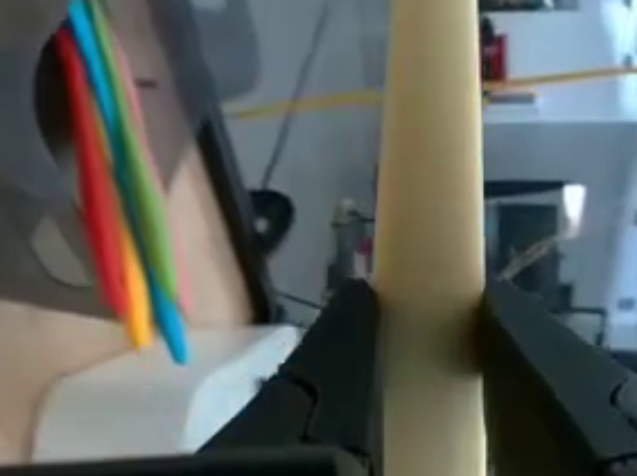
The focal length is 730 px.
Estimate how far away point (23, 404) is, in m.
0.341
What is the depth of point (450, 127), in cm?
10.9
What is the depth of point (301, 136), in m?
4.060
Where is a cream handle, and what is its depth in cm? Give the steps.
Pixel: (430, 170)
Edges: (375, 258), (481, 256)
Apparent span = √((481 − 375)² + (258 − 256)²) = 106 px
Physical span ≈ 1.5 cm
Depth = focal length × physical span / apparent span = 730 × 1.5 / 106 = 10.3 cm
